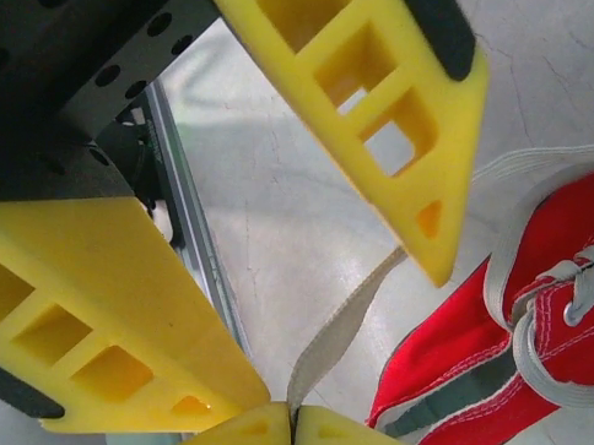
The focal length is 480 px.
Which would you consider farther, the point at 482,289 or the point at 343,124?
the point at 482,289

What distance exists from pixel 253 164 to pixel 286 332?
128 mm

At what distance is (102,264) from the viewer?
0.086 m

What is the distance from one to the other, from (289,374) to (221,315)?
7.3cm

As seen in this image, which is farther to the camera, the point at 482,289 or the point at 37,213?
the point at 482,289

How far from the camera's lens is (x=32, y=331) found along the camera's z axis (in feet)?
0.256

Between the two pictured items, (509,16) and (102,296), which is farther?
(509,16)

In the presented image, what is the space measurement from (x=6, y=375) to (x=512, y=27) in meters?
0.291

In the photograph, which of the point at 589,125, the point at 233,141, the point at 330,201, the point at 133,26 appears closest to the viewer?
the point at 133,26

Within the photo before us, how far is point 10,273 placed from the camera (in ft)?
0.255

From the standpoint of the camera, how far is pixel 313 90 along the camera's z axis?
68 millimetres

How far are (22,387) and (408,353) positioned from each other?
188 mm

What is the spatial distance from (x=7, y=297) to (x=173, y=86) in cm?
38.8

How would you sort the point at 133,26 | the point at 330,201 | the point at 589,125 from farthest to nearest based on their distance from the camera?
the point at 330,201 > the point at 589,125 > the point at 133,26

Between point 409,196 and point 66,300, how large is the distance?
2.23 inches

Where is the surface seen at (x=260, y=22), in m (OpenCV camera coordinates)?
(-0.005, -0.026, 0.065)

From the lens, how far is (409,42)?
0.069 meters

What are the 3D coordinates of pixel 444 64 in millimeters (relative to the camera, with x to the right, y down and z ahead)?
(21, -23, 71)

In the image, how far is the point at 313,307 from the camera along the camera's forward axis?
315mm

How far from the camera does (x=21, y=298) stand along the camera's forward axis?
7.9 cm

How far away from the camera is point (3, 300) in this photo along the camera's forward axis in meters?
0.076

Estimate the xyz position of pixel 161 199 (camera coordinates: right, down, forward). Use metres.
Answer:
(-0.118, -0.020, 0.419)

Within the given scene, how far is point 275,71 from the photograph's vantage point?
0.067 m
